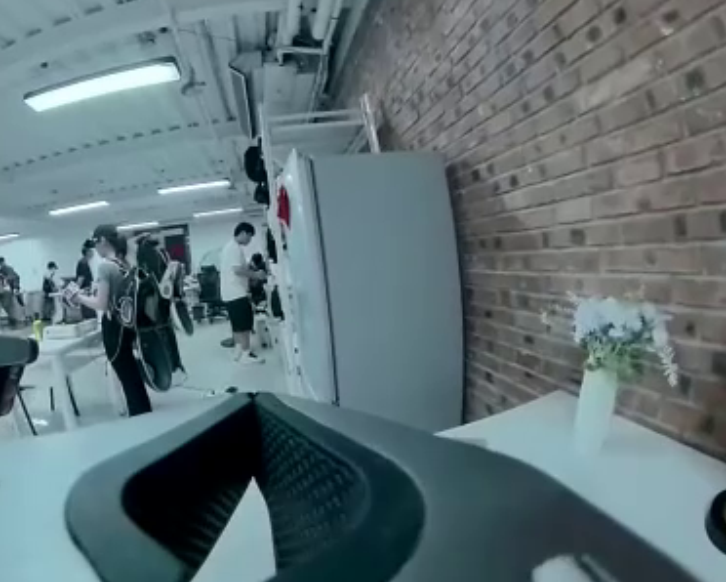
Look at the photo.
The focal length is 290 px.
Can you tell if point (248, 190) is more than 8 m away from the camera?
No.
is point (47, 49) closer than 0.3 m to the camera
No.
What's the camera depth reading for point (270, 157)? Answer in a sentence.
It's roughly 1.328 m from the lens.
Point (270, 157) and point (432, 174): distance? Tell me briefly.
approx 0.802 m
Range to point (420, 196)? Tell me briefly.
1.032 m.
